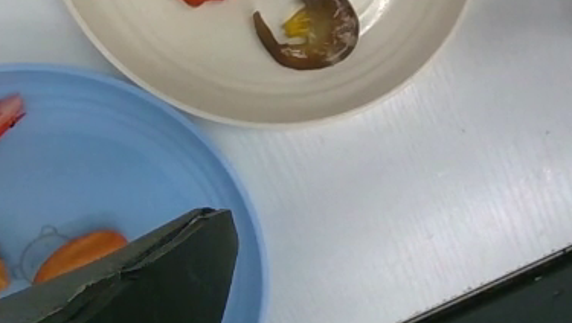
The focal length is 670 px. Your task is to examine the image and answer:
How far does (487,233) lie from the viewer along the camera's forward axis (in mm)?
342

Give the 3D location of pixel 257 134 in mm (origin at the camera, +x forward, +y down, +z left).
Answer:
(340, -13, 13)

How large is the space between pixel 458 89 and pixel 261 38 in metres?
0.102

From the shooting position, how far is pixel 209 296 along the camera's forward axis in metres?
0.140

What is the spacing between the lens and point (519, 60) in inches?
13.02

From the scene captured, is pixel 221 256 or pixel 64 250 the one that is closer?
pixel 221 256

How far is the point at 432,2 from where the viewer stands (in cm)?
31.9

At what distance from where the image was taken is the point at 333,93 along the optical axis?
326mm

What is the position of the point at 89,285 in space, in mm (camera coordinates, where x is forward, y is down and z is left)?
(105, 18, 28)

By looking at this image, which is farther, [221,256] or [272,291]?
[272,291]

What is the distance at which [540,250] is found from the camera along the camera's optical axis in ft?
1.123

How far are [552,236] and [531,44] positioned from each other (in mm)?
105

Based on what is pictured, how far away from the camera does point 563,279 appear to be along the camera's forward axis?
0.346m

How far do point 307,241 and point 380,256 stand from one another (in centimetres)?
3.9

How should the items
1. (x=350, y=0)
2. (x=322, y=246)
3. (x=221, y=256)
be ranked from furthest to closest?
(x=322, y=246), (x=350, y=0), (x=221, y=256)

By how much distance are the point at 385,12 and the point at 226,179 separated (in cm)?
11.2

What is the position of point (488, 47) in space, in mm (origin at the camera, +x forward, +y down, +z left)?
(331, -59, -105)

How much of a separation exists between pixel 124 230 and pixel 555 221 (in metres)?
0.221

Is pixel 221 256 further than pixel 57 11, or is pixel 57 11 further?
pixel 57 11

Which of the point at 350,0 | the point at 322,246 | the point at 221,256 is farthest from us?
the point at 322,246

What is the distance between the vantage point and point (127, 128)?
13.12 inches

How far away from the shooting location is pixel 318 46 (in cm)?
32.4

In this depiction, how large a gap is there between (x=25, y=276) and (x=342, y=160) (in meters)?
0.159
